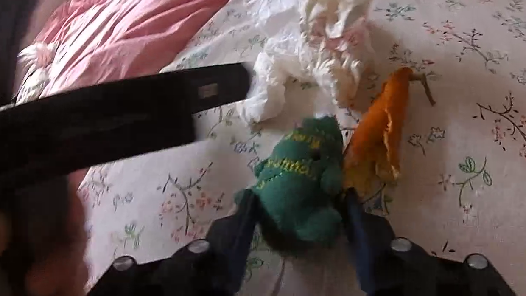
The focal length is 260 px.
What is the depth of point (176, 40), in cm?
27.1
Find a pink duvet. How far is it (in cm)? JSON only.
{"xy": [117, 33], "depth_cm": 30.6}
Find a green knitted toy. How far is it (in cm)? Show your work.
Pixel: (298, 184)
Endpoints: (256, 183), (342, 183)
Apparent size = 342 - 256 = 86 px
Real size ≈ 3.9 cm
Distance from the camera = focal length · real size / apparent size = 260 · 3.9 / 86 = 11.8 cm
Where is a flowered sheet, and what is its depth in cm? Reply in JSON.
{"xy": [520, 169], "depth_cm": 10.7}
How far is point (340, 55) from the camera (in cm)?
14.3
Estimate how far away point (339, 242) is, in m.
0.115
